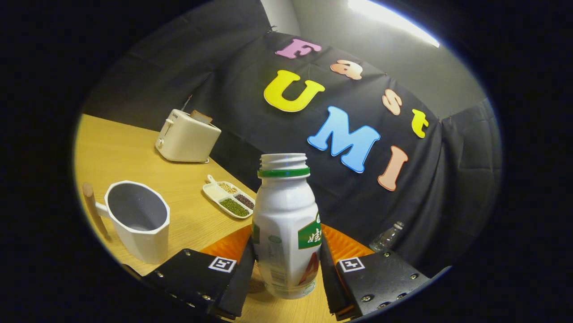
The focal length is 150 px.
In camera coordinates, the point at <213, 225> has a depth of 0.270 m.
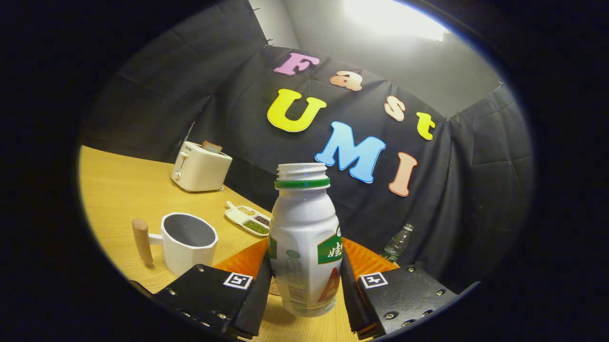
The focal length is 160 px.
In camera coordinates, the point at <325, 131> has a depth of 0.832 m.
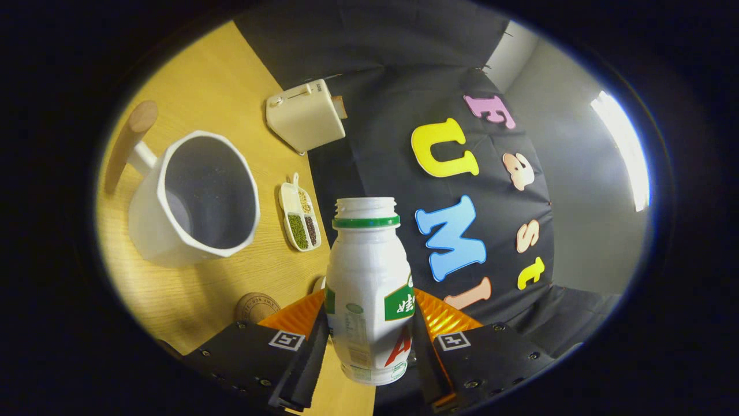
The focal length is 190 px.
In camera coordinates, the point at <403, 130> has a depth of 0.776 m.
